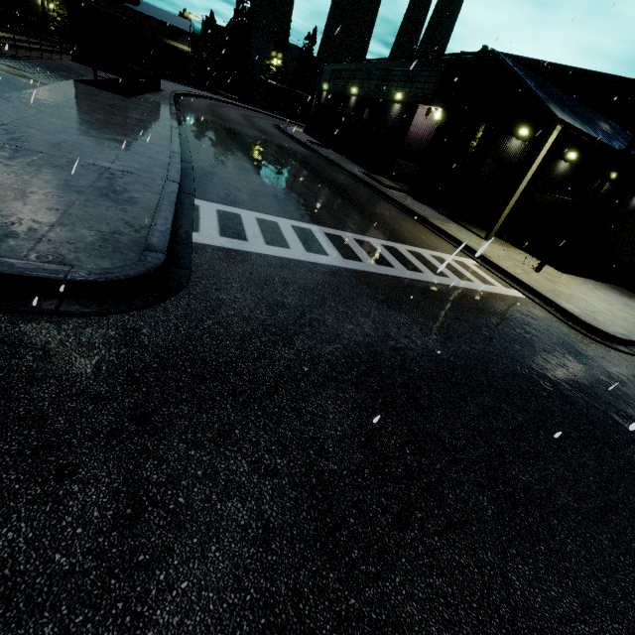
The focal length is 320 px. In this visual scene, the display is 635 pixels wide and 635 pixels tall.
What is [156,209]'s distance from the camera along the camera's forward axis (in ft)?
21.4

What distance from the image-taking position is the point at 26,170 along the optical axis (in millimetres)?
6211

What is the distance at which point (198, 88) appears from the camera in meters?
52.8

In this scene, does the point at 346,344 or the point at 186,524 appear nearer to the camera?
the point at 186,524

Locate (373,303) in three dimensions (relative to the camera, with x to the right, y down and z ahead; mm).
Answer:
(1186, -304, 6719)

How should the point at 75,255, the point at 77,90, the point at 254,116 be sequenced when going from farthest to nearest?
the point at 254,116 → the point at 77,90 → the point at 75,255

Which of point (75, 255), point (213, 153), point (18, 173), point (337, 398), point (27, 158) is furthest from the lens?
point (213, 153)

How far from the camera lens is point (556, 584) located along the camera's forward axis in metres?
2.96

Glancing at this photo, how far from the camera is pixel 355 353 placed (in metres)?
5.01

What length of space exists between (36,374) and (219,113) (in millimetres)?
35693

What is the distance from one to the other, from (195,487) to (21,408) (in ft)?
5.58

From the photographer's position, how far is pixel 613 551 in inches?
136

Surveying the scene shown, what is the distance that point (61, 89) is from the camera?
14.3 m

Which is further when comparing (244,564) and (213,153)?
(213,153)

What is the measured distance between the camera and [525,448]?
14.4 feet

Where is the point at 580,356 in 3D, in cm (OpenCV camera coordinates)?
(650, 97, 784)

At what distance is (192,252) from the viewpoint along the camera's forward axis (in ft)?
20.0

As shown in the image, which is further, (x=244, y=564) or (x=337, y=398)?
(x=337, y=398)

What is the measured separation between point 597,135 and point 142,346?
67.3ft

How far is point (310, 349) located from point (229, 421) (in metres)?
1.74

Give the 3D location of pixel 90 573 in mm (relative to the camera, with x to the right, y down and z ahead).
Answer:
(-1480, 1674, 2072)

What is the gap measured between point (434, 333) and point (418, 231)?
8973 mm

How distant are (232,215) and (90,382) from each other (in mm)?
6247
